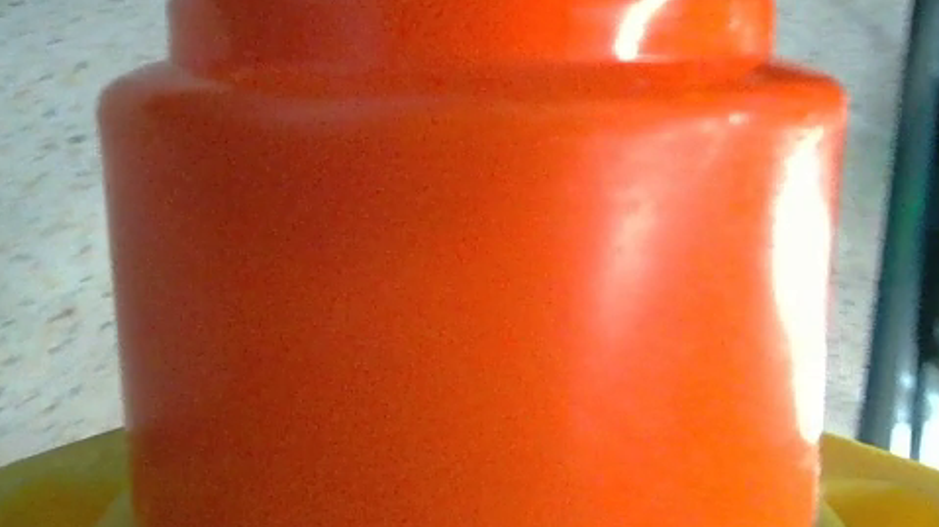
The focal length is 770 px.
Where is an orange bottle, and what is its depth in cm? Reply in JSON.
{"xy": [473, 179], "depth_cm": 4.5}
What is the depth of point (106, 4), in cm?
27.9
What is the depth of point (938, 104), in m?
0.46
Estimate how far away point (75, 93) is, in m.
0.26
